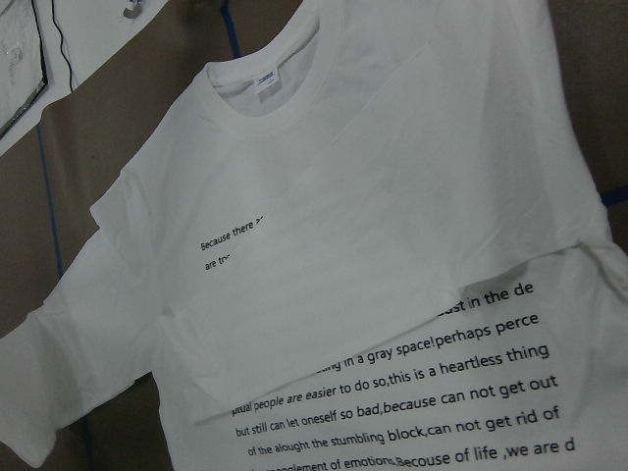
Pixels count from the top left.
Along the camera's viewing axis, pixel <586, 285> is 31.7 cm out.
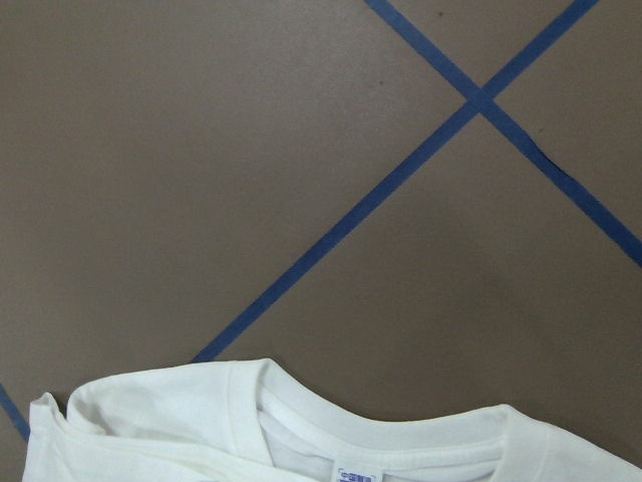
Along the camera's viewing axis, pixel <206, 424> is 30.6 cm out.
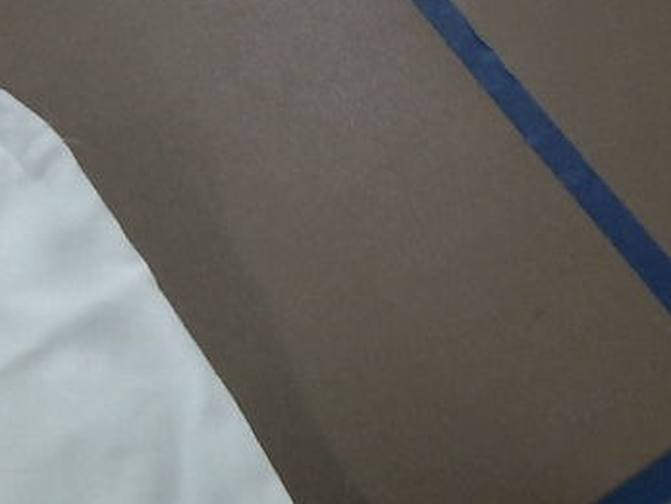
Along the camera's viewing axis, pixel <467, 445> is 24.2 cm out.
